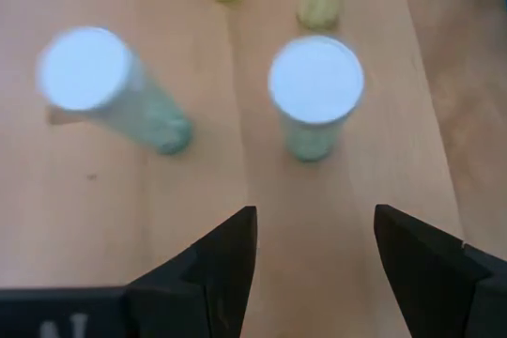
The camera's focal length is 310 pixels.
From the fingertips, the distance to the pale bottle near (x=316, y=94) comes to 4.7 cm.
